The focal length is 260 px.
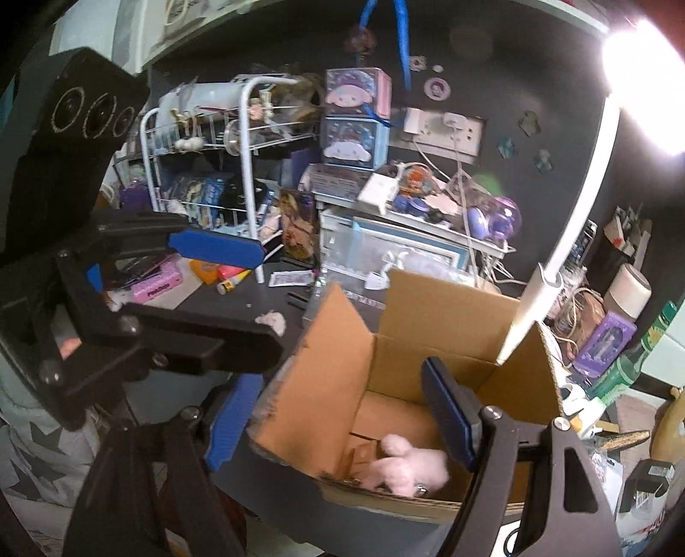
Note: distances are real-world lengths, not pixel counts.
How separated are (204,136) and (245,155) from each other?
0.118m

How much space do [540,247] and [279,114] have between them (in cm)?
58.3

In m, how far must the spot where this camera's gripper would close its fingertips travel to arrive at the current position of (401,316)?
0.127

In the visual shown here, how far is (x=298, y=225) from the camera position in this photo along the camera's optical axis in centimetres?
49.2

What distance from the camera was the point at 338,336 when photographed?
0.211 metres

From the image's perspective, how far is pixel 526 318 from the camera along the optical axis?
1.196 feet

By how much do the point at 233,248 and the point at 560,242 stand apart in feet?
1.395

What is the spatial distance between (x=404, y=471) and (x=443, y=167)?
0.511 metres

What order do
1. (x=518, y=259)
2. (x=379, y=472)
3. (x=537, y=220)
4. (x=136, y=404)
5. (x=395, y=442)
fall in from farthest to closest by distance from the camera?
(x=518, y=259) → (x=537, y=220) → (x=136, y=404) → (x=395, y=442) → (x=379, y=472)

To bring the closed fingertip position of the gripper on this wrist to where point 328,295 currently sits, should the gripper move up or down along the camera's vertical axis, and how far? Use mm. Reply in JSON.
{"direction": "up", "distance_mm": 32}

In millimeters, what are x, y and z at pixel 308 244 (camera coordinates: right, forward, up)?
(-66, 505, 89)

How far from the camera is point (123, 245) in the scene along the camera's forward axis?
10.5 centimetres

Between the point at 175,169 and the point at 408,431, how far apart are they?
748 mm

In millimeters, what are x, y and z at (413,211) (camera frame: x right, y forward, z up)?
(111, 380, 120)

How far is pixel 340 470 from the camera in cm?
22.4

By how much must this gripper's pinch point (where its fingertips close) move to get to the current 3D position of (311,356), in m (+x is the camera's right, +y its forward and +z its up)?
(-0.022, 0.044, -0.009)

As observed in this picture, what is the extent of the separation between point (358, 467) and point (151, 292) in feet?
1.540

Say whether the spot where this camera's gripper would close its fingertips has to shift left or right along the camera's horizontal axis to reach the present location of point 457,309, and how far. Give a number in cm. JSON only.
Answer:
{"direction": "right", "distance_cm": 10.7}

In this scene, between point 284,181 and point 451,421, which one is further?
point 284,181

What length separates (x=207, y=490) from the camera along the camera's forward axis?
0.041m

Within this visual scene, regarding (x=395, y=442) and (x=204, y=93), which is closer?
(x=395, y=442)

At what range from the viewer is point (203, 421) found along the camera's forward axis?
66mm

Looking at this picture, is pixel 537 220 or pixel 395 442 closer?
pixel 395 442

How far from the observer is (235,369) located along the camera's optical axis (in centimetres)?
8.3

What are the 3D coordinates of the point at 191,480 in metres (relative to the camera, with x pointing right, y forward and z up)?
(-0.036, 0.042, -0.045)

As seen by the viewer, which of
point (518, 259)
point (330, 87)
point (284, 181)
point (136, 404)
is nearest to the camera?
point (136, 404)

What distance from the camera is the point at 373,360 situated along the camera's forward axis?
10.96 inches
